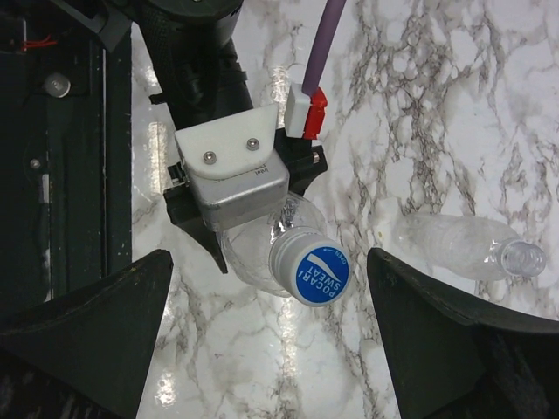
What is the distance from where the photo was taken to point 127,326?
0.11m

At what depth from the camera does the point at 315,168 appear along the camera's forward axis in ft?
0.72

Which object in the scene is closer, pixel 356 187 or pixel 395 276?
pixel 395 276

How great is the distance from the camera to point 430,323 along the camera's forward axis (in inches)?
3.35

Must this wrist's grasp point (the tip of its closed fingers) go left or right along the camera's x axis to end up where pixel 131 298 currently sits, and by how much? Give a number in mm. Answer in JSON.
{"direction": "left", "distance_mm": 43}

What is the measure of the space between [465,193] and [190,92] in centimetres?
42.4

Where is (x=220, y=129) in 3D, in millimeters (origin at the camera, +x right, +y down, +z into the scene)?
(-28, -37, 155)

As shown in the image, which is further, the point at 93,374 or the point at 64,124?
the point at 64,124

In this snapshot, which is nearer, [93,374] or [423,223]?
[93,374]

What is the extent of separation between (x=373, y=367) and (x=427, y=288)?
17.28 inches

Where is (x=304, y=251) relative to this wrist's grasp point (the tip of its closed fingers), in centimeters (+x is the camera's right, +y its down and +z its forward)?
(1.5, -0.3, -0.9)

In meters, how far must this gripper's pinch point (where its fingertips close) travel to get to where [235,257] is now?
0.04

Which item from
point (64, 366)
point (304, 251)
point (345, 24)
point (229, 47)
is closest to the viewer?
point (64, 366)

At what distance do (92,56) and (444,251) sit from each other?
474 mm

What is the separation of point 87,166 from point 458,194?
504mm

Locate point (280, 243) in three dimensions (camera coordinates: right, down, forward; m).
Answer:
(0.000, 0.015, 0.159)

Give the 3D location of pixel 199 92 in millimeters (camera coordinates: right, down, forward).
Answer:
(-51, -74, 214)

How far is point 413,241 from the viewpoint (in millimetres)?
477

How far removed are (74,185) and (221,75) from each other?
12.47 inches

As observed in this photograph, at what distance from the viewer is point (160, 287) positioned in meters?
0.14

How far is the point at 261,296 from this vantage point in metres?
0.46

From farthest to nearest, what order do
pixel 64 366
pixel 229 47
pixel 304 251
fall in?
pixel 229 47 > pixel 304 251 > pixel 64 366

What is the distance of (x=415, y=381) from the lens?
95 millimetres

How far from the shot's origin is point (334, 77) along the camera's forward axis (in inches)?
18.27

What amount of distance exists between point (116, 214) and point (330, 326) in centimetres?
32.1

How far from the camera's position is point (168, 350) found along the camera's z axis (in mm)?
446

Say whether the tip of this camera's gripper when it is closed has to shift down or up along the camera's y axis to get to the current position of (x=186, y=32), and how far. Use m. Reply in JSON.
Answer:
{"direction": "up", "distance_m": 0.101}
